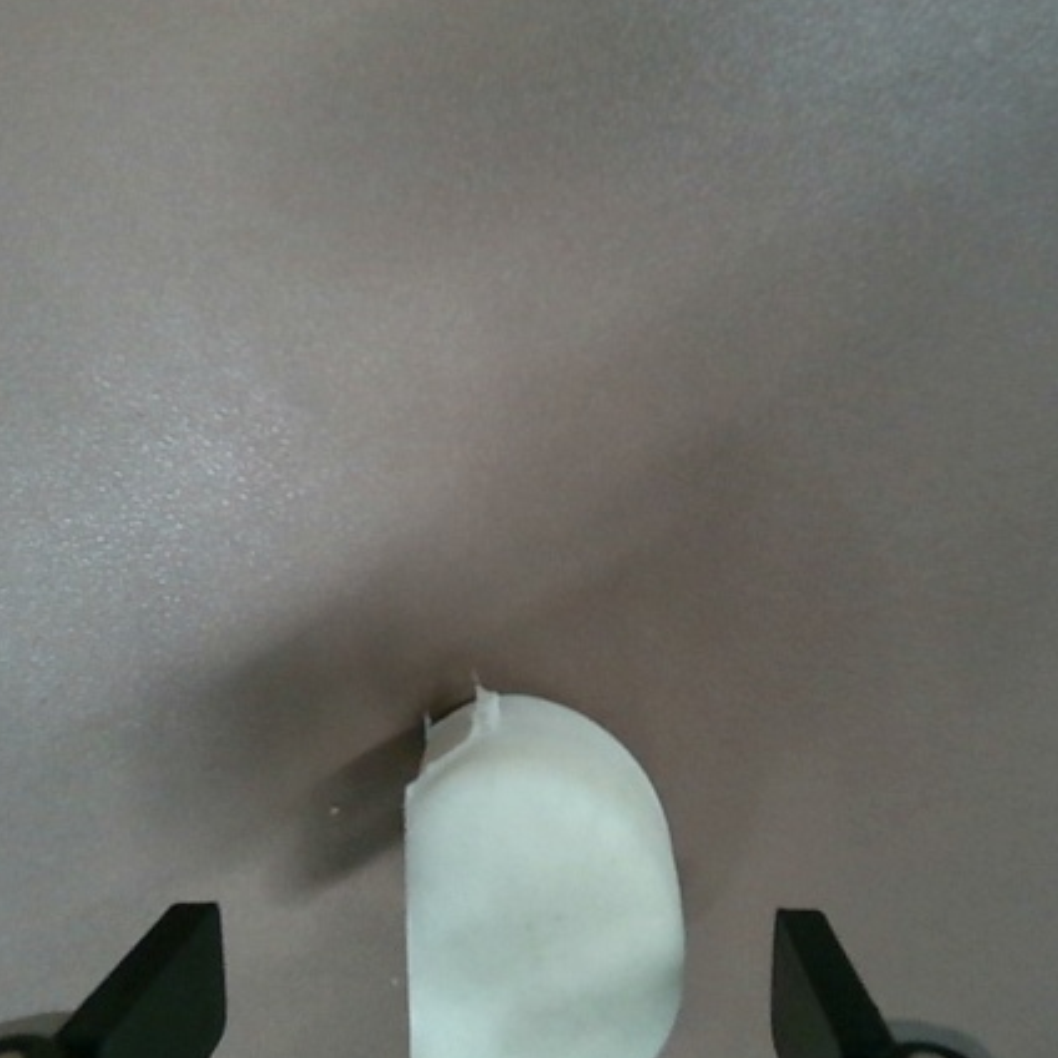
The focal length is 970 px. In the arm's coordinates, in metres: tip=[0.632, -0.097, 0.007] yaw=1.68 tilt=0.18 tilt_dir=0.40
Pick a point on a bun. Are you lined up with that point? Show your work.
Bun: at (545, 919)
Going straight down, the gripper lands at: (496, 967)
Error right in the image ≈ 0.008 m
Error up in the image ≈ 0.026 m
Image right, in the arm's axes = (cos(yaw), sin(yaw)) = (cos(1.68), sin(1.68)) = (-0.109, 0.994)
Image up, in the arm's axes = (-sin(yaw), cos(yaw)) = (-0.994, -0.109)
Move = error right × image right + error up × image up = 0.008 × (-0.109, 0.994) + 0.026 × (-0.994, -0.109) = (-0.027, 0.005) m
New position = tip + move = (0.632, -0.097) + (-0.027, 0.005) = (0.605, -0.092) m
Length of the move = √((-0.027)² + 0.005²) = 0.027 m
Lined up (within 0.02 m)? 0.027 ≥ 0.02, so no
